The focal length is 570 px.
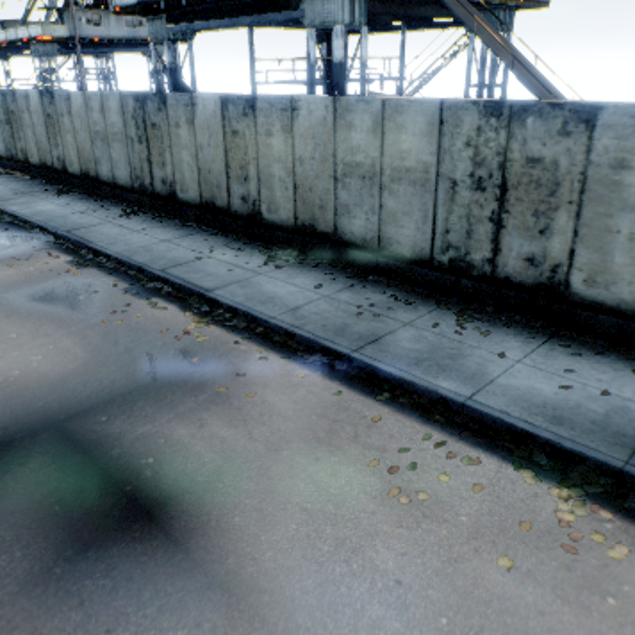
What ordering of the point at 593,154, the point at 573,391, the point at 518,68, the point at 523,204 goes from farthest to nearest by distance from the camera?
the point at 518,68 → the point at 523,204 → the point at 593,154 → the point at 573,391

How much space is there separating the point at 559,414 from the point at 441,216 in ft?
14.4

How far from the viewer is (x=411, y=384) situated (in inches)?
311

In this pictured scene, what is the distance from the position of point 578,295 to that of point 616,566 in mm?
4715

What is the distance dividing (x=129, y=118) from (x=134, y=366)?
35.1 ft

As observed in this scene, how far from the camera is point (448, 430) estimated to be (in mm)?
7149

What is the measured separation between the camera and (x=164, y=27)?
72.3 feet

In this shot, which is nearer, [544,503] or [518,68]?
[544,503]

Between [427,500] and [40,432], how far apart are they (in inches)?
189

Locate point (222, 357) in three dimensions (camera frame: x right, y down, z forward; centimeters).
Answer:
(-151, 62, 894)

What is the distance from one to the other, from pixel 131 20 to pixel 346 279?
39.6 metres

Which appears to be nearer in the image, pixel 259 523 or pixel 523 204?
pixel 259 523

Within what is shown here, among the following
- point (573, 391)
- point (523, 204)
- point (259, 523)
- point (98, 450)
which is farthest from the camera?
point (523, 204)

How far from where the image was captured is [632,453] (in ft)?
21.0

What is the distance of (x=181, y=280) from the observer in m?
11.6

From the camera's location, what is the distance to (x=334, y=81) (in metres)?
17.2

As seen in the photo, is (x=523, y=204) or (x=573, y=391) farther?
(x=523, y=204)

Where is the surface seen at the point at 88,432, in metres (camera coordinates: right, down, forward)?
(-2.90, 1.44, 7.13)

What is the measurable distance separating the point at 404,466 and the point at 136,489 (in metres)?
2.96

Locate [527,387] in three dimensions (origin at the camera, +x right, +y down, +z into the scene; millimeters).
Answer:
(2757, 920, 7678)

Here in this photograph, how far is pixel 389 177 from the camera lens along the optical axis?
10760 millimetres

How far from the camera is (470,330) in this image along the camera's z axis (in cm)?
929

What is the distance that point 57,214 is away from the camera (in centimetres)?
1702
